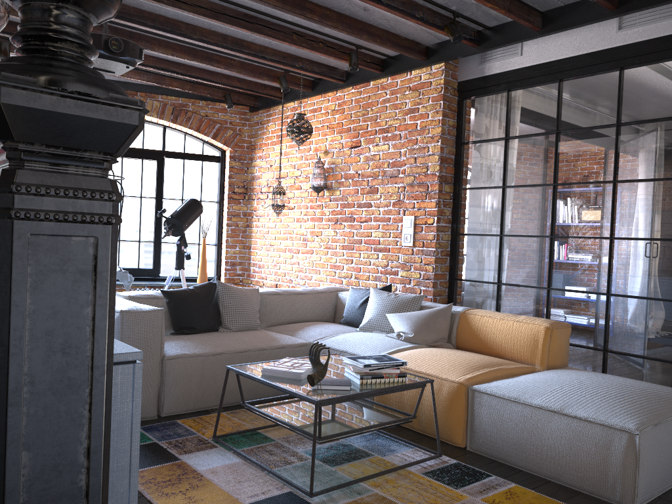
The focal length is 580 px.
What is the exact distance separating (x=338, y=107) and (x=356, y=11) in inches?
63.3

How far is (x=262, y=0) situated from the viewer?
3.76 metres

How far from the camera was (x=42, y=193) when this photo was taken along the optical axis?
75 cm

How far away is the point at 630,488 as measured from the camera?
247 centimetres

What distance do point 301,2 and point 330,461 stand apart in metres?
2.95

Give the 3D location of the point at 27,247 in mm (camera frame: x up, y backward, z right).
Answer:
(10, -749, -397)

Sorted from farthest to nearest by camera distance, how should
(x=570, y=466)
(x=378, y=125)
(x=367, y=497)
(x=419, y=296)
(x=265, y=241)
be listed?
(x=265, y=241) → (x=378, y=125) → (x=419, y=296) → (x=570, y=466) → (x=367, y=497)

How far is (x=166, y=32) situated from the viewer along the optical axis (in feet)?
14.5

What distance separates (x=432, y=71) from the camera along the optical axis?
4.82 meters

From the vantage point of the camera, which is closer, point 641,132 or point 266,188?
point 641,132

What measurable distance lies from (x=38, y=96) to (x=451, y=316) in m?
3.70

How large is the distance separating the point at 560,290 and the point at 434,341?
0.98 m

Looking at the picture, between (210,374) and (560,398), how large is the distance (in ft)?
6.59

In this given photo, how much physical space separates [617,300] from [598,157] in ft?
3.20

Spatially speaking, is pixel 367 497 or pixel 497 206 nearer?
pixel 367 497

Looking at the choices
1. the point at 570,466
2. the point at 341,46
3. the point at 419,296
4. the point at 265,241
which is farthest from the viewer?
the point at 265,241

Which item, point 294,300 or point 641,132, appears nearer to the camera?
point 641,132

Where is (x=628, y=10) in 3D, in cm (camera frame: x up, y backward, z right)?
(150, -356, 179)

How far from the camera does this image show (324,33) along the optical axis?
15.1 feet

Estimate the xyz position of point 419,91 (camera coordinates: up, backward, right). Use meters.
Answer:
(1.39, -4.92, 0.70)

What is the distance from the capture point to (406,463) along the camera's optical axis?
9.39 ft

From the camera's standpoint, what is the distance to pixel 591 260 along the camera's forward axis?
396cm

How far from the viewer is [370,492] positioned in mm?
2511
